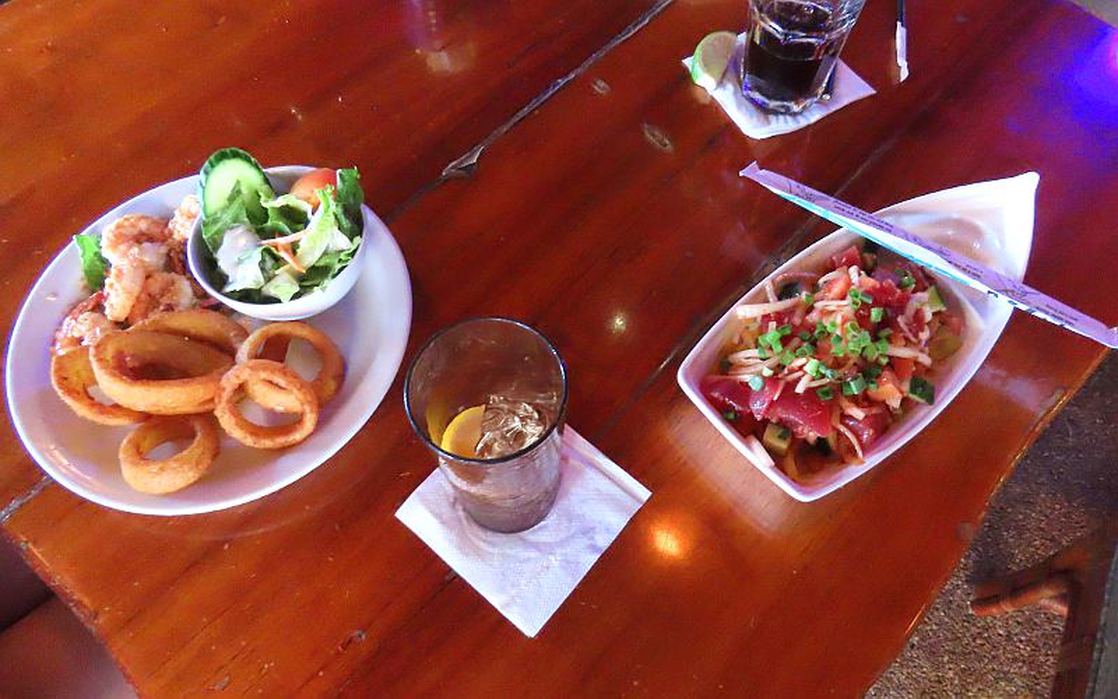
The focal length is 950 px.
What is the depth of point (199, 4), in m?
0.75
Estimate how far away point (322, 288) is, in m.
0.57
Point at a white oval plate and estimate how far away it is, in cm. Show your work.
Pixel: (934, 220)
Edge pixels: (738, 449), (1037, 181)
Span in the image = √((1037 - 738)² + (449 - 181)²) = 402 px
Physical span ≈ 25.1 cm
Distance from the camera = focal length × physical span / span in the image = 950 × 25.1 / 402 = 59.3 cm
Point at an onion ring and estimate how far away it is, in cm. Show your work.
Pixel: (162, 357)
Edge pixels: (90, 361), (220, 380)
Span in the image = √((220 - 90)² + (380 - 361)²) = 131 px
Physical span ≈ 7.4 cm
Distance from the camera = focal length × physical span / span in the image = 950 × 7.4 / 131 = 53.7 cm
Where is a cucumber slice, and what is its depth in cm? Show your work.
Pixel: (234, 178)
Edge pixels: (201, 167), (270, 197)
Span in the image = √((270 - 201)² + (197 - 167)²) = 75 px
Physical span ≈ 4.6 cm
Distance from the camera = focal length × physical span / span in the image = 950 × 4.6 / 75 = 58.3 cm
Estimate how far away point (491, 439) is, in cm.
54.1
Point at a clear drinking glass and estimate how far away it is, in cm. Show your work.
Pixel: (505, 421)
Edge pixels: (468, 320), (521, 530)
Span in the image = √((521 - 468)² + (530 - 320)²) = 217 px
Physical span ≈ 12.0 cm
Distance from the camera = focal length × physical span / span in the image = 950 × 12.0 / 217 = 52.5 cm
